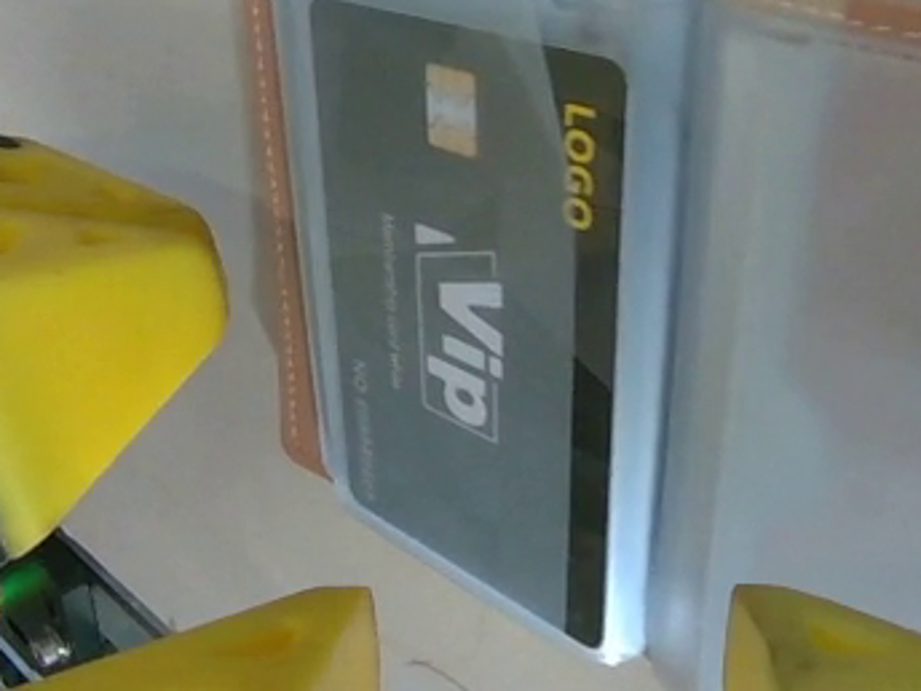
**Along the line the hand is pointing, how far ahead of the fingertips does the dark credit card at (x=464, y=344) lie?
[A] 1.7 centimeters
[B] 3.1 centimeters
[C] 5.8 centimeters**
C

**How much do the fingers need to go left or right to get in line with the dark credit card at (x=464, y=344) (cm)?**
1.2 centimeters left

